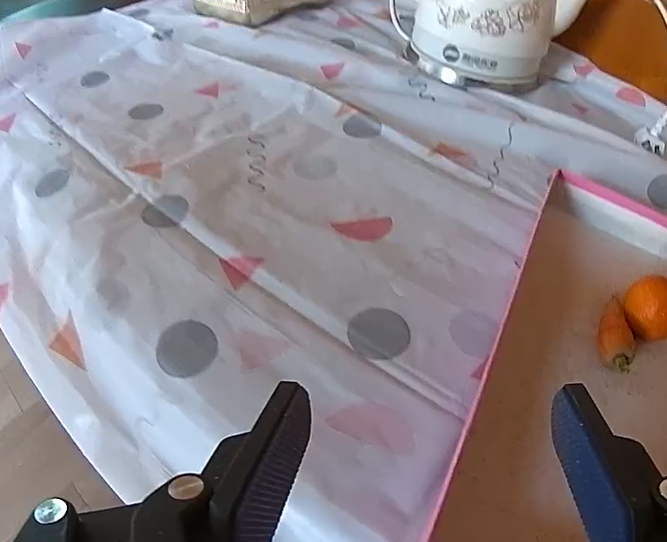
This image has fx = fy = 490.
Input: Determine whether point 593,441 is located at a distance greater than 200 millimeters from the camera. Return a boolean.
Output: False
Input: Please report the distance between the lens and point 82,430. Measure in mm.
Output: 220 millimeters
Input: Guess how far point 520,475 is from the lens. Measure in mm.
Output: 187 millimeters
Input: How far into the scene is point 540,508, counting from the camera? Measure in mm.
Output: 177 millimeters
Input: Is point 278,277 less than 100 millimeters from the camera? Return a boolean.
Output: False
Input: Camera distance of point 190,261? Measure in mm.
Output: 264 millimeters
Input: What distance is point 374,143 from the camera at? Measure in mm.
Output: 364 millimeters
